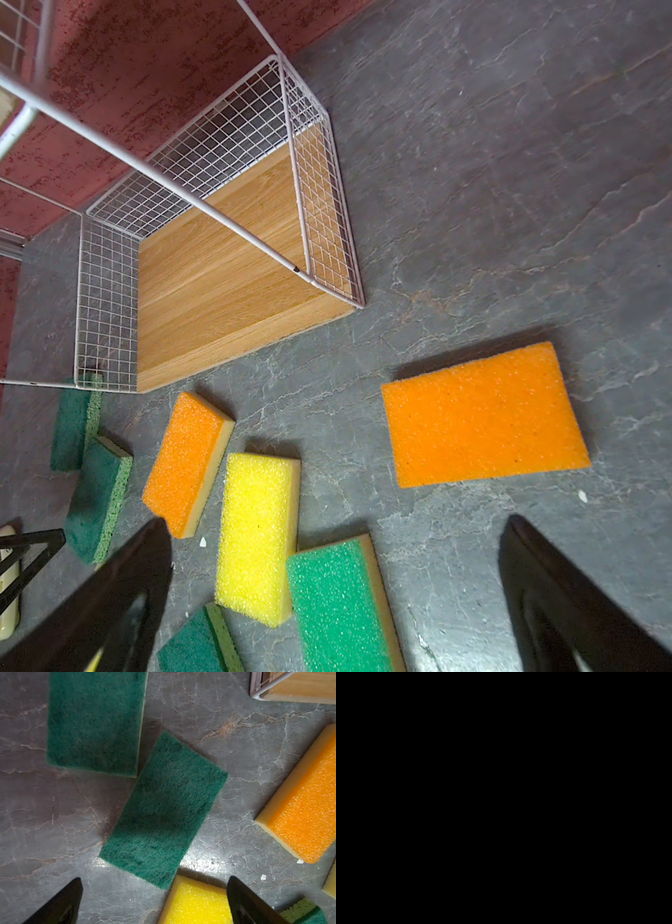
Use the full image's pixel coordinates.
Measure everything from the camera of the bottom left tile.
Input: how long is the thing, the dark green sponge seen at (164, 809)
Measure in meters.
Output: close to 0.113 meters
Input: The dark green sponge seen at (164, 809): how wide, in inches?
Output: About 2.6 inches, judging by the image.
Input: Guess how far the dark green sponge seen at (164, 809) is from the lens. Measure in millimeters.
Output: Depth: 128 millimeters.
